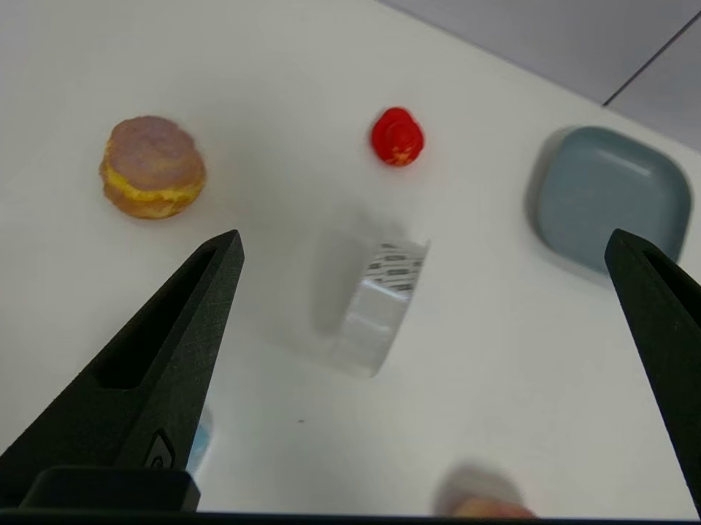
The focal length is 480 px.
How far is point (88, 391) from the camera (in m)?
0.07
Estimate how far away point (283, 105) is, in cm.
42.8
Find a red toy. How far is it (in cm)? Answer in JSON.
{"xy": [396, 133], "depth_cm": 40.4}
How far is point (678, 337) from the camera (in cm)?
8.6
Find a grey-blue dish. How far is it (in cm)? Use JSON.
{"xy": [616, 187], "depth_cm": 44.3}
